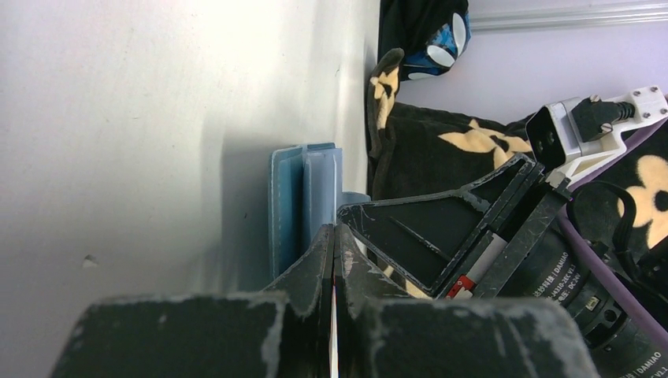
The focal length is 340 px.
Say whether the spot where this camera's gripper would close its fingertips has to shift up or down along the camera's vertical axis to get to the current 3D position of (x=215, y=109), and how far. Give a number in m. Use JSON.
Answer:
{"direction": "up", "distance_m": 0.048}

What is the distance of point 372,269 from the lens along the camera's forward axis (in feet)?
0.305

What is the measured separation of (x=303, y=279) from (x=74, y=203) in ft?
0.178

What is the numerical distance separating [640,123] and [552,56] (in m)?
0.596

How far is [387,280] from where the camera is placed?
86 mm

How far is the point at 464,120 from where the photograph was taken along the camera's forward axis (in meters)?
0.513

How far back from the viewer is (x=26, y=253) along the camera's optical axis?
0.066 m

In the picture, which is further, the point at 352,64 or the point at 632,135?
the point at 352,64

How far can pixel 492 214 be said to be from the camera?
0.194 meters

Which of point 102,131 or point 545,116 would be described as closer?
point 102,131

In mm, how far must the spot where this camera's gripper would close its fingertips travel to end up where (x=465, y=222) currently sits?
96

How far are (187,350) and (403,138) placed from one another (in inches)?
16.66

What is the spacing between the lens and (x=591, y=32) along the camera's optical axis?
0.674 meters

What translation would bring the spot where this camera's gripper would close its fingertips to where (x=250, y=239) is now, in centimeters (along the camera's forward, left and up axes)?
(0.1, 3.7, -0.3)

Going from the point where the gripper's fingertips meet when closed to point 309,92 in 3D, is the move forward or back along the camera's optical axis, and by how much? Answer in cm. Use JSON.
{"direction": "forward", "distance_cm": 6.6}

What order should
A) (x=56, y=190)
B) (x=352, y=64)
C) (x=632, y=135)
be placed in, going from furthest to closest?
(x=352, y=64), (x=632, y=135), (x=56, y=190)

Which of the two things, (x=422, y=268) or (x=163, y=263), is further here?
(x=422, y=268)

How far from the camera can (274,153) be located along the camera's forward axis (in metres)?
0.125

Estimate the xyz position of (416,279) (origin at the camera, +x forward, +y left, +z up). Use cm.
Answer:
(19.8, -4.5, -5.2)

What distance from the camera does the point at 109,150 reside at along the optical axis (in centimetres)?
8.2

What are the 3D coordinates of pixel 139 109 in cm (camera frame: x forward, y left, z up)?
(9.0, 5.3, 2.1)

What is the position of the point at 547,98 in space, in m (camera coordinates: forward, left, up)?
(0.665, -0.409, 0.181)

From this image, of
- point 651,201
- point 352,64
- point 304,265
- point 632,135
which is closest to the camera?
point 304,265

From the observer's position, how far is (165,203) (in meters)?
0.100

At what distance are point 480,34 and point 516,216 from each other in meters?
0.669

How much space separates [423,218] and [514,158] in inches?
2.52

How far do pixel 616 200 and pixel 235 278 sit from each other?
450mm
